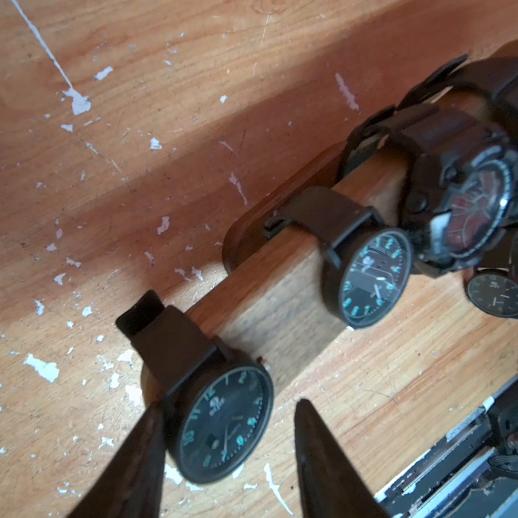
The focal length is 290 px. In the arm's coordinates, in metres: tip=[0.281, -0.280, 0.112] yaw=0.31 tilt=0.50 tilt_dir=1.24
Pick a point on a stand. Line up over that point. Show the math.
Stand: pixel (284, 314)
Where the gripper would land: (228, 414)
Gap right in the picture: about 0.024 m
Gap up in the picture: about 0.027 m
Picture right, in the arm's axes = (cos(yaw), sin(yaw)) = (cos(0.31), sin(0.31)) = (0.952, 0.305)
Picture up, in the arm's axes = (-sin(yaw), cos(yaw)) = (-0.305, 0.952)
Move = gap right * picture right + gap up * picture up = 0.024 * (0.952, 0.305) + 0.027 * (-0.305, 0.952) = (0.015, 0.033) m
New position = tip + move = (0.281, -0.280) + (0.015, 0.033) = (0.296, -0.247) m
Distance to move = sqrt(0.015^2 + 0.033^2) = 0.036 m
Lined up to begin with (within 0.02 m)? 0.036 >= 0.02, so no
